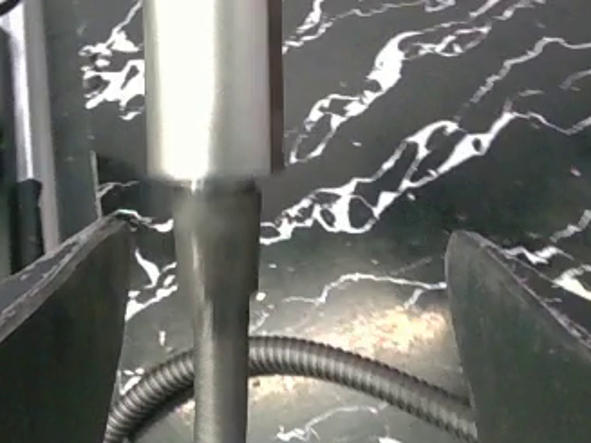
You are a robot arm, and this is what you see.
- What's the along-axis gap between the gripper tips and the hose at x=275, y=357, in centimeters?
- about 5.1 cm
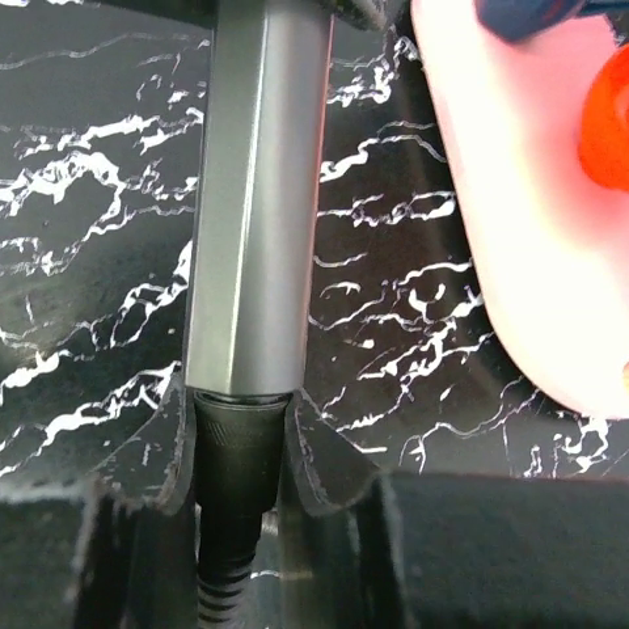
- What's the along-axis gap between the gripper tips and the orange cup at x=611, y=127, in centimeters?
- about 21.7 cm
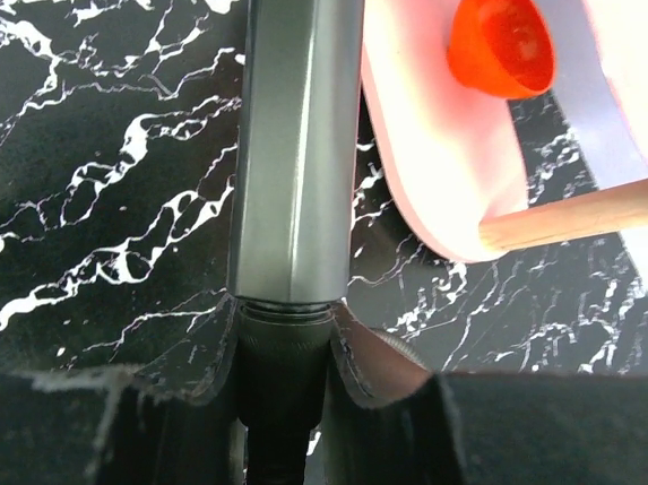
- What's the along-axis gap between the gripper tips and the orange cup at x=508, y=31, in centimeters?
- about 31.3 cm
